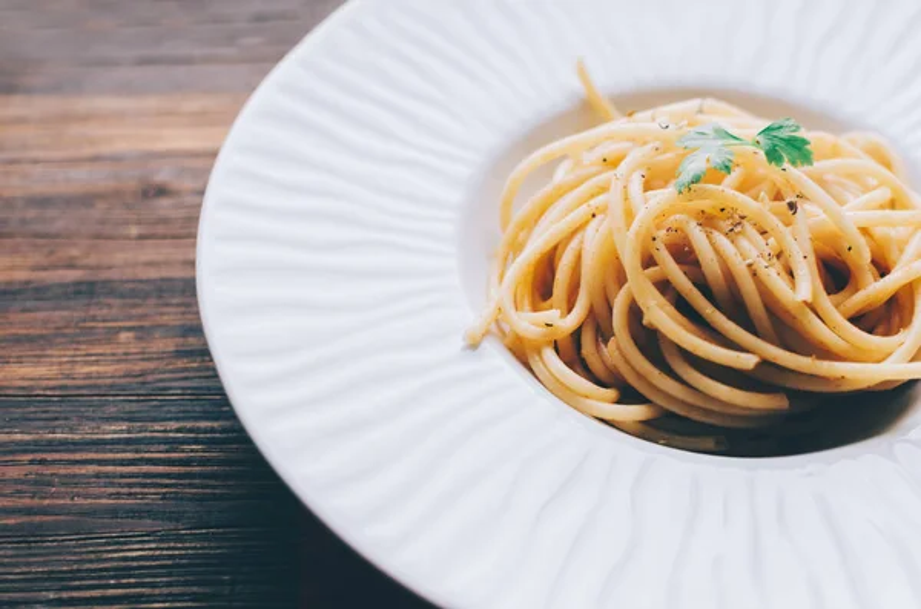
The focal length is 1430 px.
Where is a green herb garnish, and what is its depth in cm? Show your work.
Pixel: (723, 154)
Edge pixels: (682, 161), (808, 140)
Span in the image = √((808 − 682)² + (161 − 140)²) = 128 px
Actual span ≈ 3.2 cm
Depth = focal length × actual span / span in the image = 1430 × 3.2 / 128 = 35.8 cm
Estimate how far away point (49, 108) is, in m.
0.473
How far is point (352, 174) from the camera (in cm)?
38.4
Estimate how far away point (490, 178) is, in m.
0.403
